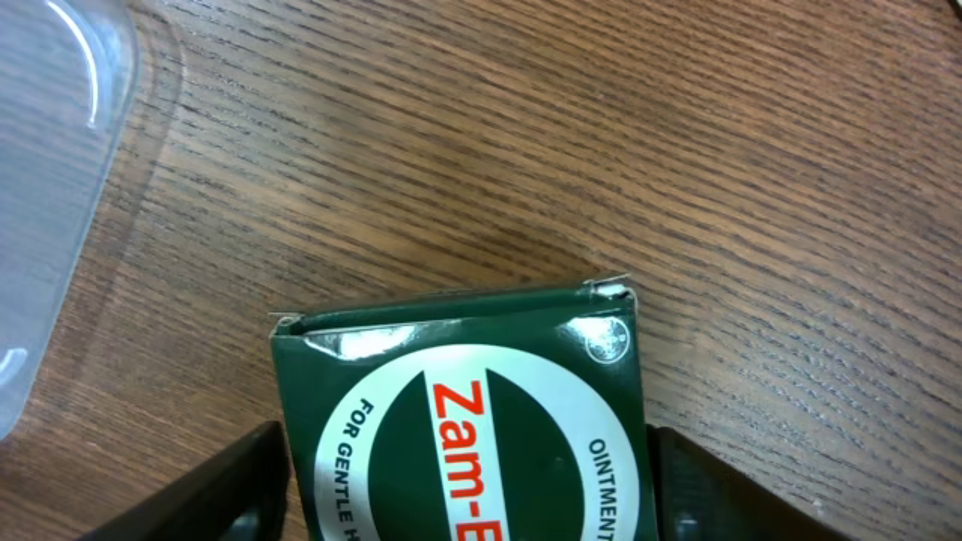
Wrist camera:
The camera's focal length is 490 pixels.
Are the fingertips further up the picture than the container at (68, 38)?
No.

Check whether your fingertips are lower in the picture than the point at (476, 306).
Yes.

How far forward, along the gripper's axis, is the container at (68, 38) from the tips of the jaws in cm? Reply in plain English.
Something like 4.3 centimeters.

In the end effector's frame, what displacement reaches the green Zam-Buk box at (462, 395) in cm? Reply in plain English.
0.2 centimeters left, 2.1 centimeters up and 1.0 centimeters back.

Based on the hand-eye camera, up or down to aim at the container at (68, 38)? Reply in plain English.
Move the hand up.

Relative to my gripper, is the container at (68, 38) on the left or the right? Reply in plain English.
The answer is left.

